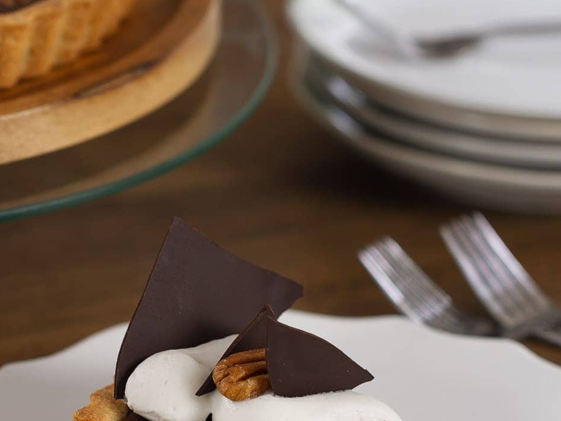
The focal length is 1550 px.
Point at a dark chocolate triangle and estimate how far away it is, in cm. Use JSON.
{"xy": [196, 298], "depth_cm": 46.4}
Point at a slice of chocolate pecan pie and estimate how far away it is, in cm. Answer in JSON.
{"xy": [240, 409], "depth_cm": 42.7}
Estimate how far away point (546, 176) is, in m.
0.60
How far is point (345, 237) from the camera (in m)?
0.64
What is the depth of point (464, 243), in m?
0.59
